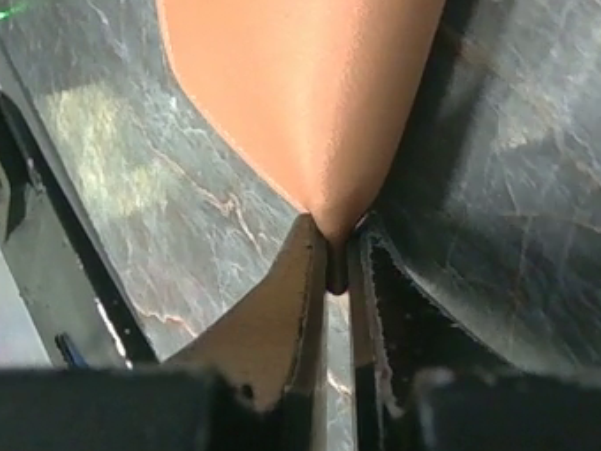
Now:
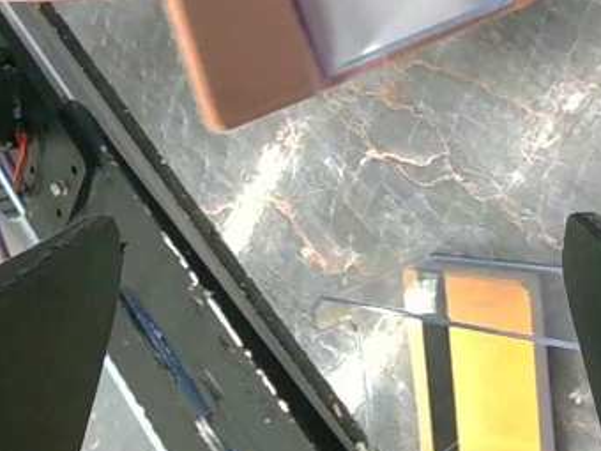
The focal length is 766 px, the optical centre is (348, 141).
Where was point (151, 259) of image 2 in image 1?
[88, 320]
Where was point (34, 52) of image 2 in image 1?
out of view
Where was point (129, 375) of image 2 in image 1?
hidden
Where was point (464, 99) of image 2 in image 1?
hidden
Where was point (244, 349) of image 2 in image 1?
out of view
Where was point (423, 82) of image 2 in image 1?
hidden
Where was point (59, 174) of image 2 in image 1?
out of view
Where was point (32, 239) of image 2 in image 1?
out of view
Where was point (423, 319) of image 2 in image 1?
out of view
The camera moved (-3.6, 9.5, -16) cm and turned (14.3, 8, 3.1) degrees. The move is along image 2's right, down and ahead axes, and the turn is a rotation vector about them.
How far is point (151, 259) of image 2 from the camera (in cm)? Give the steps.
Same point in image 1: (88, 320)
Lens distortion: small
Without the rotation = (88, 320) rotated by (-14.3, -8, -3.1) degrees = (-56, 579)
Shift in y = 579 - 259 = 320 px
Pixels from centre = 579 - 141 = 438 px
Depth = (focal length * move down - pixels from centre * move ahead) / shift = (766 * 9.5 - 438 * (-16)) / 320 = (7277 - (-7008)) / 320 = 14285 / 320 = 44.6 cm
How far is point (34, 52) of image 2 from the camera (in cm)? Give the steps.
Same point in image 1: out of view, so can't triangulate
Depth ≈ 50.0 cm
